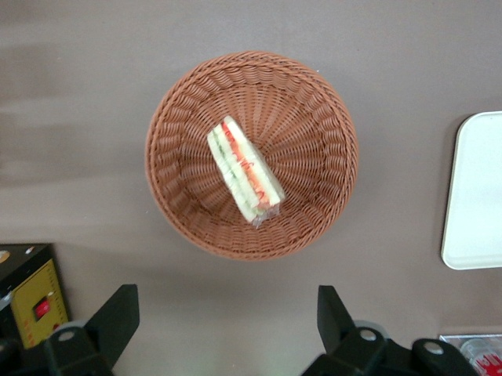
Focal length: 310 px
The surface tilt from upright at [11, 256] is 0 deg.
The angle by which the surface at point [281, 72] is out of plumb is 24 deg.
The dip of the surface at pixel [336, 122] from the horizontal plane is 67 deg.
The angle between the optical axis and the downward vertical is 17 deg.
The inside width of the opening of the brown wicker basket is 0.272 meters.
